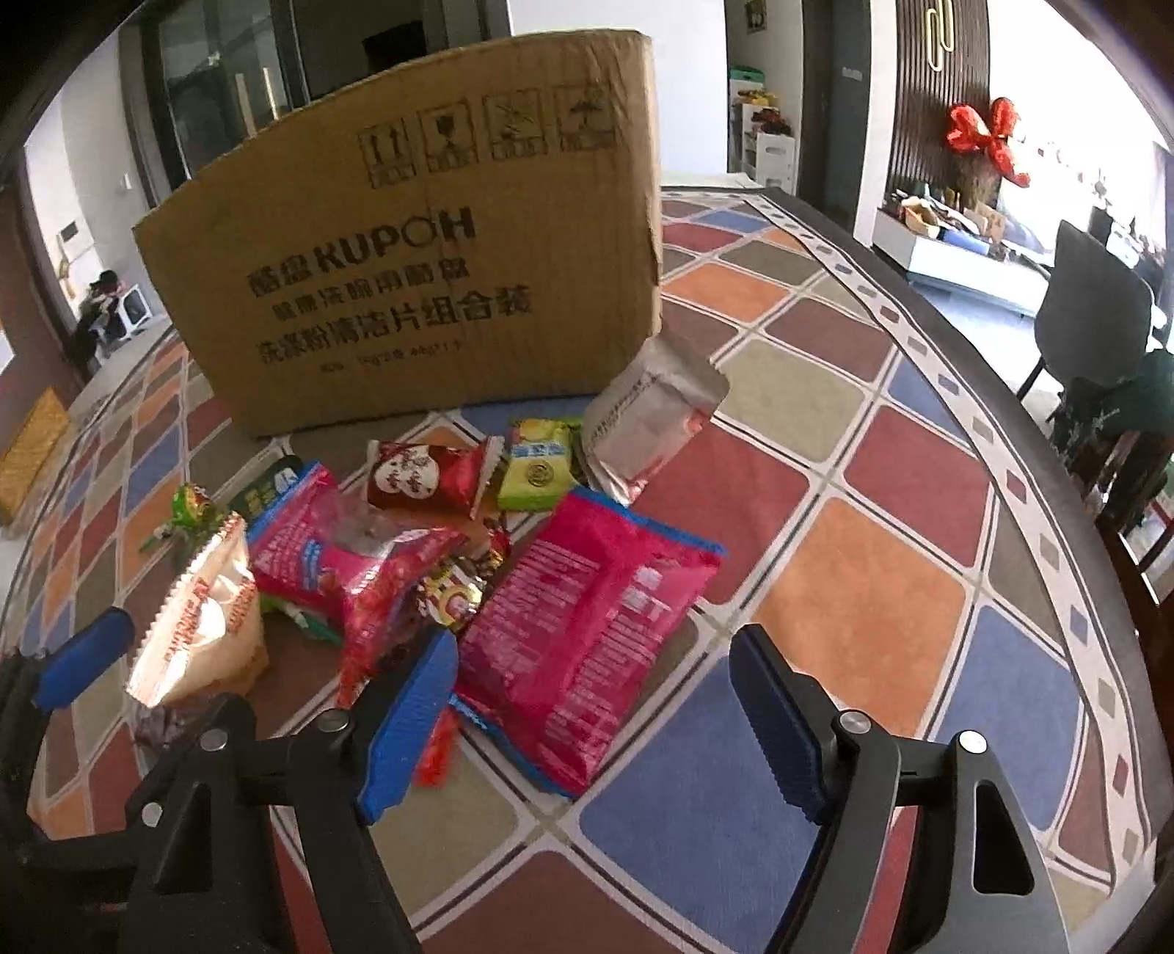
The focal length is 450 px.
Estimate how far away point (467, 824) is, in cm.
9.7
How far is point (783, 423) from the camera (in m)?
0.18
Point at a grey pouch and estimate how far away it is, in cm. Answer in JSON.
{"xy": [646, 425], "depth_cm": 14.4}
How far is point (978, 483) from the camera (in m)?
0.15
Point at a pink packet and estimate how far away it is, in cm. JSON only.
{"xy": [587, 630], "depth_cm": 11.4}
